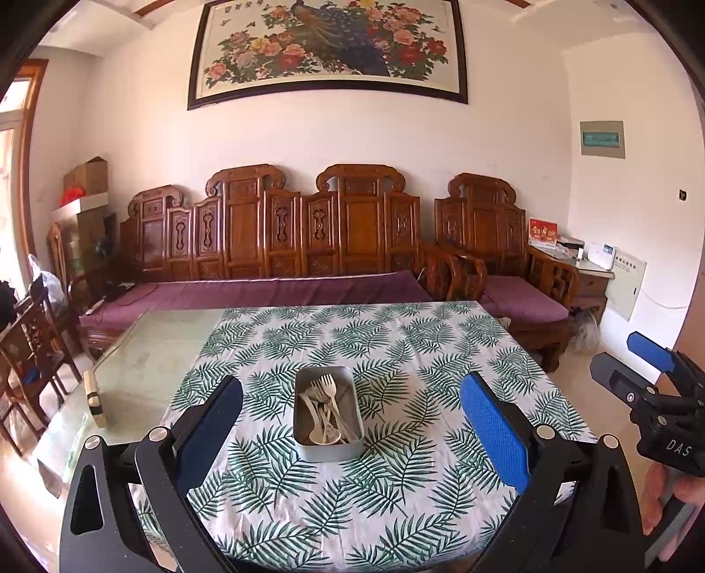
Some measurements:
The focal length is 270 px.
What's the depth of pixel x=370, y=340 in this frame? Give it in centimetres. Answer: 77.0 centimetres
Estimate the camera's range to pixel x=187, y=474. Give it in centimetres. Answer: 6.0 centimetres
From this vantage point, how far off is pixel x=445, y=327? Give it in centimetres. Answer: 82.9 centimetres
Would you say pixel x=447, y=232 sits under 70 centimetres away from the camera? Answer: no
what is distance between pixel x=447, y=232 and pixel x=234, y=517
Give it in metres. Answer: 1.676 metres
